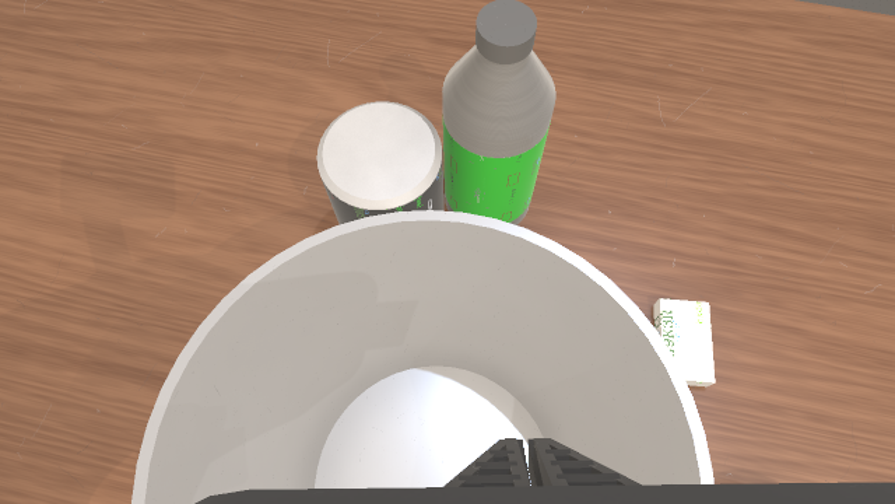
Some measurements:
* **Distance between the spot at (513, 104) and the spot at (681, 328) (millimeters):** 197
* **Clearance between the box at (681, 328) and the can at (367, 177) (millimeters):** 157
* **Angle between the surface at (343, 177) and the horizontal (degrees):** 0
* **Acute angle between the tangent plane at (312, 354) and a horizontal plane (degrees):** 80
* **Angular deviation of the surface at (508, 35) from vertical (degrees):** 90
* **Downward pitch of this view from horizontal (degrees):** 67
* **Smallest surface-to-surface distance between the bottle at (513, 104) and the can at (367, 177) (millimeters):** 5
